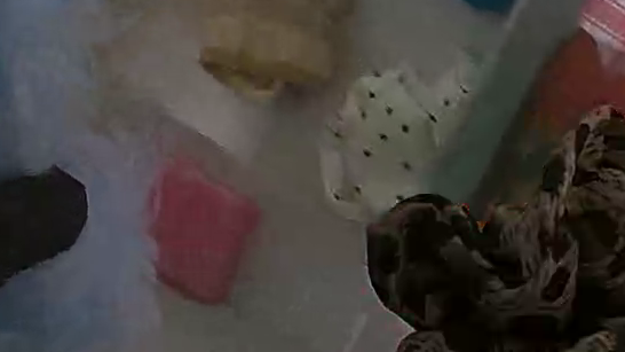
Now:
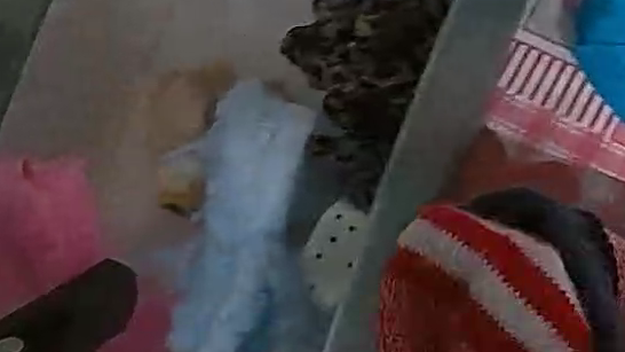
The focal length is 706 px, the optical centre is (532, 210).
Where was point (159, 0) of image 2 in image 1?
out of view
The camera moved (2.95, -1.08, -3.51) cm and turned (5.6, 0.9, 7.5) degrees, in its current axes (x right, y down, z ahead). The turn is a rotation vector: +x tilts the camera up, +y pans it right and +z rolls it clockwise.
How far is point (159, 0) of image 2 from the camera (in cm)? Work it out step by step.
In image 1: out of view, so can't triangulate
Estimated depth ~ 33.3 cm
